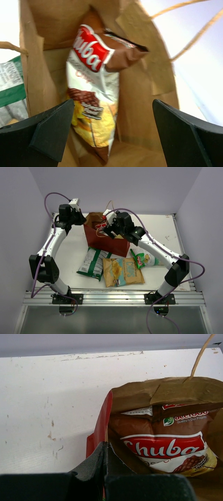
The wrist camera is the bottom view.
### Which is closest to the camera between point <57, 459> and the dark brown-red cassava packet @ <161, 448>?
dark brown-red cassava packet @ <161, 448>

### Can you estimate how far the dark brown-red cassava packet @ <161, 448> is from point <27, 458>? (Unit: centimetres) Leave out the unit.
29.8

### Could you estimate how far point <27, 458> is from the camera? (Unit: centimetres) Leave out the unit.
32.6

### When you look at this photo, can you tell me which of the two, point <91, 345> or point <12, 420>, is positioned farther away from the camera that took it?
point <91, 345>

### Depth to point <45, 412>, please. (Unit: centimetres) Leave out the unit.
36.3

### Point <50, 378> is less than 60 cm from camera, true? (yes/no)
Yes.

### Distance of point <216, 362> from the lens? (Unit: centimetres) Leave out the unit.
62.5

